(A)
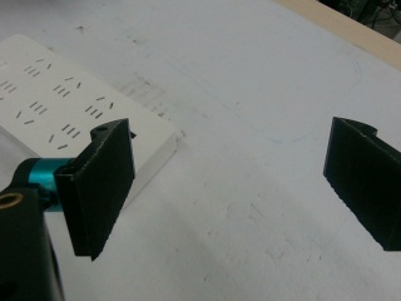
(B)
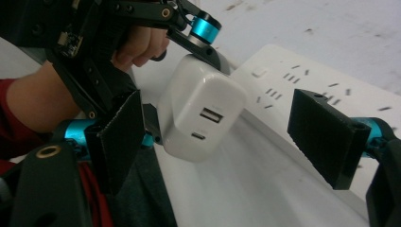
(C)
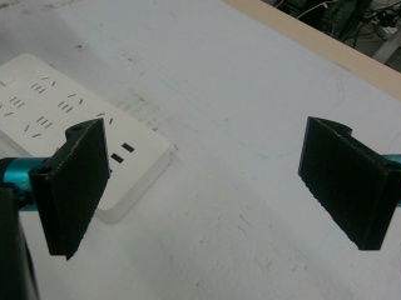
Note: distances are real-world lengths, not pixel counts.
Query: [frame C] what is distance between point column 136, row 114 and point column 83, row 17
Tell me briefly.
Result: Close to 214 mm.
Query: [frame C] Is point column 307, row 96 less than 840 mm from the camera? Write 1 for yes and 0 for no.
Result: 1
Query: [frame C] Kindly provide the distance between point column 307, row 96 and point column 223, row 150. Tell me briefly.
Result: roughly 136 mm
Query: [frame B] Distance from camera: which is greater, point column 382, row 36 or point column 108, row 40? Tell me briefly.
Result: Probably point column 382, row 36.
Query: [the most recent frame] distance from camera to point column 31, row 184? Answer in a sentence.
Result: That's 69 mm.
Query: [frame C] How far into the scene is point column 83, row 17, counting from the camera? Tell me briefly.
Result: Roughly 398 mm from the viewpoint.
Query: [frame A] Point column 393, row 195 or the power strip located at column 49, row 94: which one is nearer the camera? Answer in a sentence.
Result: Point column 393, row 195 is nearer the lens.
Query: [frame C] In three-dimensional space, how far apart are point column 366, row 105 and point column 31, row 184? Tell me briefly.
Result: About 367 mm apart.
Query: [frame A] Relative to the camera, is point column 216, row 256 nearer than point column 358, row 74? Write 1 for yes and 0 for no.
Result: 1
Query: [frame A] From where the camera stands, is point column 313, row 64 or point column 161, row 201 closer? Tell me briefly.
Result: Should be point column 161, row 201.
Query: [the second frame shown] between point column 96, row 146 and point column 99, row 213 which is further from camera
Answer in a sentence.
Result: That would be point column 99, row 213.
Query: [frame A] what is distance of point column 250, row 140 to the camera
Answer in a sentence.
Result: It's 260 mm away.
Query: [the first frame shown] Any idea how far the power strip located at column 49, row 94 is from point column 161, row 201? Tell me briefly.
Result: About 140 mm.
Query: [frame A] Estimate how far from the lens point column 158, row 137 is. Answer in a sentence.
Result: Point column 158, row 137 sits about 224 mm away.
